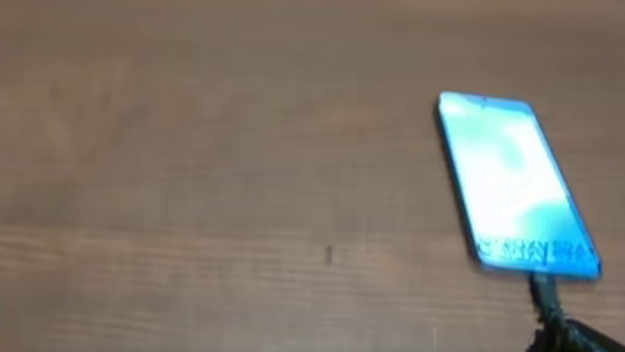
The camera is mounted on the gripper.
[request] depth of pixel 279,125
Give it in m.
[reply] About 0.398 m
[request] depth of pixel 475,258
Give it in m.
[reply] About 0.343 m
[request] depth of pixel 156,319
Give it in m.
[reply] About 0.278 m
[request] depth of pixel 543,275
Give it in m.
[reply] About 0.341 m
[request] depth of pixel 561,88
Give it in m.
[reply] About 0.496 m
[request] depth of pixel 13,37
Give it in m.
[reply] About 0.416 m
